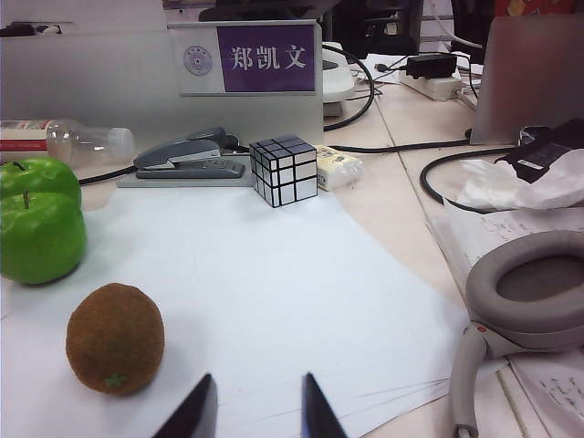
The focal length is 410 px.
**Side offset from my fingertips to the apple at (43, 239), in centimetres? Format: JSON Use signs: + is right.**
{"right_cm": -20.0}

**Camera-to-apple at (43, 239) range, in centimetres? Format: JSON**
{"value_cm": 33.5}

